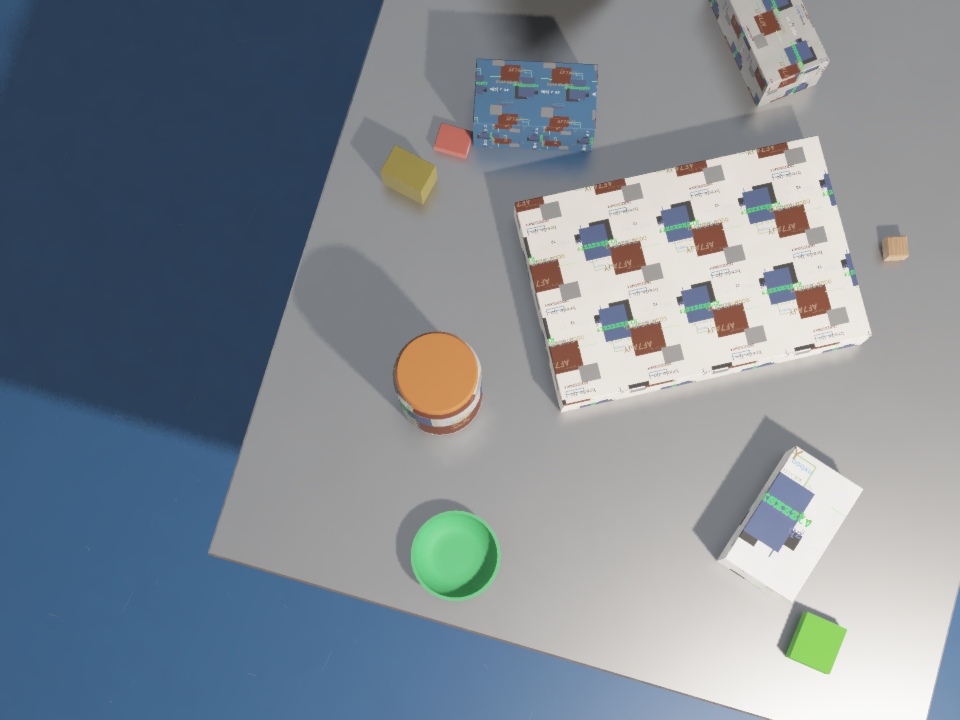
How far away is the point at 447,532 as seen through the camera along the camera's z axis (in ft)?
5.48

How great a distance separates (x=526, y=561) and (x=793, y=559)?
26.3 centimetres

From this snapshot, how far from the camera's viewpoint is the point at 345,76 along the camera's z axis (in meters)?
2.41

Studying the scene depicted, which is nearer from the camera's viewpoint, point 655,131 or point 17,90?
point 655,131

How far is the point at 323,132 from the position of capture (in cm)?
239.7

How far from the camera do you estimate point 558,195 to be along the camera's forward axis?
167.5 cm

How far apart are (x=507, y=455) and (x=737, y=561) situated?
253 millimetres

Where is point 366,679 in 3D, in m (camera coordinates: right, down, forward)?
(-0.154, 0.434, 2.271)

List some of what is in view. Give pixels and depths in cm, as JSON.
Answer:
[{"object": "block", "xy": [453, 140], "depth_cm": 172.6}]

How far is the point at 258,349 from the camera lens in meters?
2.35

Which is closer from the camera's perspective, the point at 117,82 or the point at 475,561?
the point at 475,561

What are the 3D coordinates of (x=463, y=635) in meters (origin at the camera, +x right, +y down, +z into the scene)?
(-0.023, 0.376, 2.280)

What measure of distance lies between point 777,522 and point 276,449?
1.651 ft

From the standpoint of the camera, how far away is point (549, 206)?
167.4 cm

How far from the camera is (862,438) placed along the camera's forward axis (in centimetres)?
168.7

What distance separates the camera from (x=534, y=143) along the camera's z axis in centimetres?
171.6

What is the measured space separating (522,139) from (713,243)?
222 millimetres
